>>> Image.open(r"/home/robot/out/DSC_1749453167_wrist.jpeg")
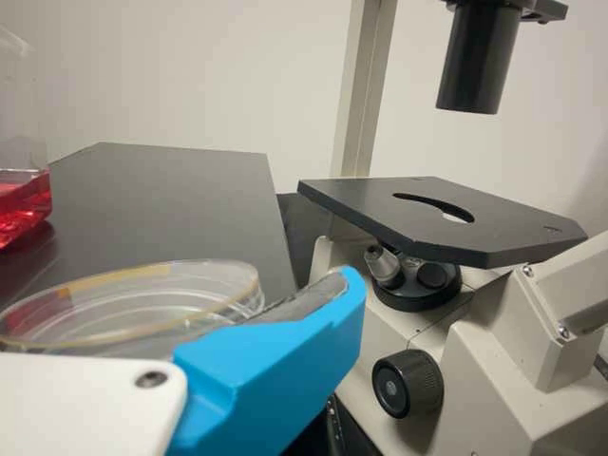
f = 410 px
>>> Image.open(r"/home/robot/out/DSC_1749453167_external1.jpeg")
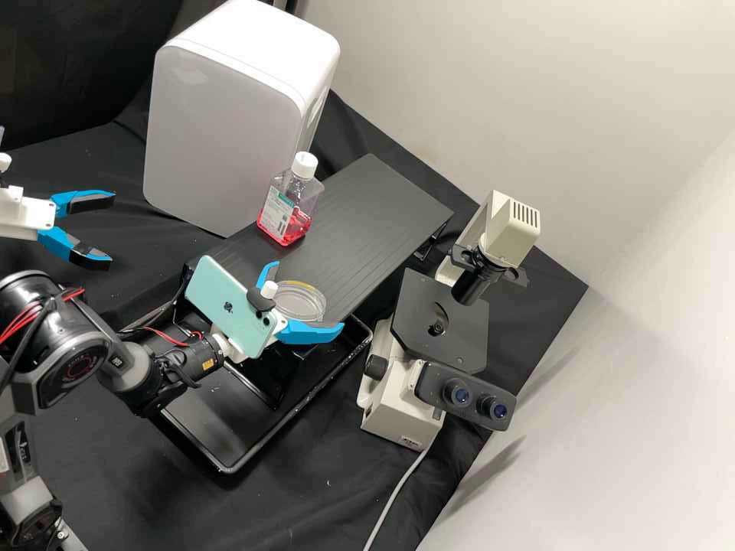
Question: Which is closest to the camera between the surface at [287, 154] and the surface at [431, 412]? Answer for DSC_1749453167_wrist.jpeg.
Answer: The surface at [431, 412]

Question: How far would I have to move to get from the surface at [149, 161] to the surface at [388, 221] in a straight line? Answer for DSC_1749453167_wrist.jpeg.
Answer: 13.9 inches

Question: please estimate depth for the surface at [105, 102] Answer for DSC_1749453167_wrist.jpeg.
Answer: 39.5 inches

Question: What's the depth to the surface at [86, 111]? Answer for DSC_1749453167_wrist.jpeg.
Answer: 39.7 inches

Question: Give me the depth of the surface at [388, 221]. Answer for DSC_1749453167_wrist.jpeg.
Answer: 11.5 inches

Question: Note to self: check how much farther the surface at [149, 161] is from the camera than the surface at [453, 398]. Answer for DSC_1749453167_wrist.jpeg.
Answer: 9.4 inches

